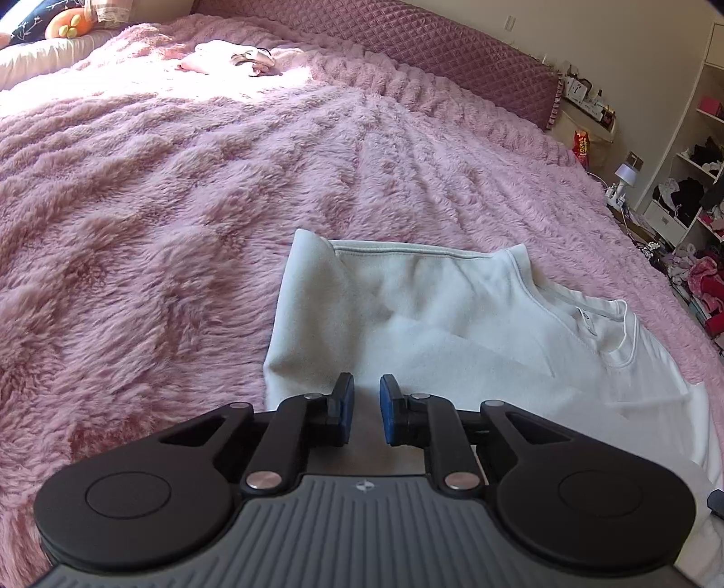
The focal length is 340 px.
(1) does the pale white sweatshirt @ (x=453, y=308) sit further than 490 millimetres away from the lens
Answer yes or no.
Solution: no
(2) Pick the nearer of pixel (x=599, y=139) and the fluffy pink blanket @ (x=181, y=226).
Solution: the fluffy pink blanket @ (x=181, y=226)
(3) What depth does the camera see the small pink garment @ (x=235, y=61) at? [mm] Roughly is fine. Spell it out.
Solution: seven hundred ninety-eight millimetres
(4) Does pixel (x=112, y=234) sit beyond the 300 millimetres mark from the camera? Answer yes or no.
Solution: no
(5) the depth at pixel (x=518, y=329)? [mm] Roughly is fine. Spell it out.
Solution: two hundred twenty-two millimetres
(6) How far off is pixel (x=431, y=335) from whoever took this picture? [mm] Roughly is fine. Spell it out.
Solution: one hundred seventy-eight millimetres
